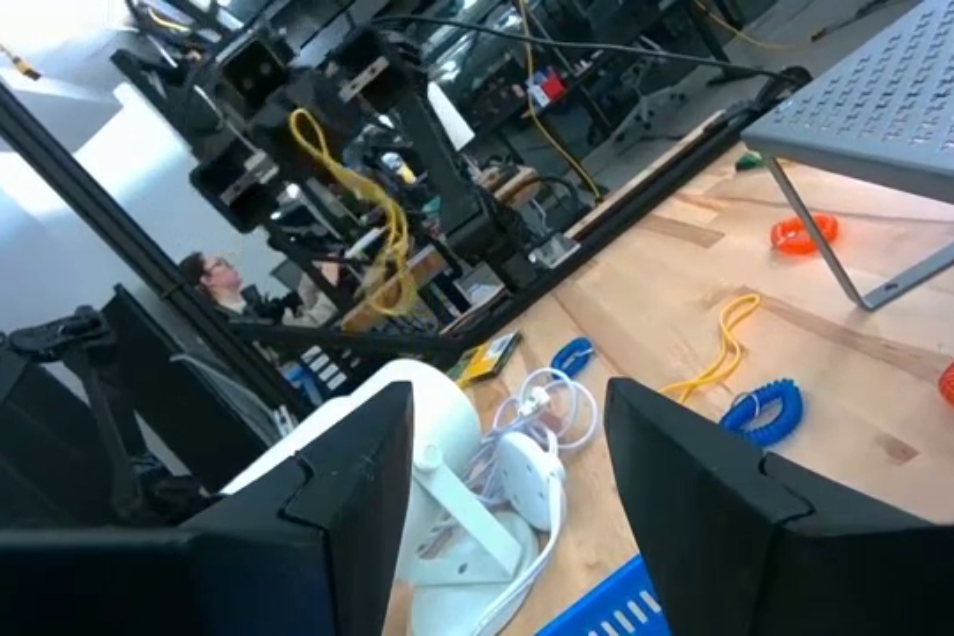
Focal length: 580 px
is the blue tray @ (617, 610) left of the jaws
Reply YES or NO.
NO.
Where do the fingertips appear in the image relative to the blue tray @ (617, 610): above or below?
Above.
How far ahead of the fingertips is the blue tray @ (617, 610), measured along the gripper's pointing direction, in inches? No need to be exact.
4
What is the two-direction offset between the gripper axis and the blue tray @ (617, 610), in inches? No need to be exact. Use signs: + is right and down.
(2, 6)
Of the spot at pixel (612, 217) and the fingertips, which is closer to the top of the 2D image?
The spot at pixel (612, 217).
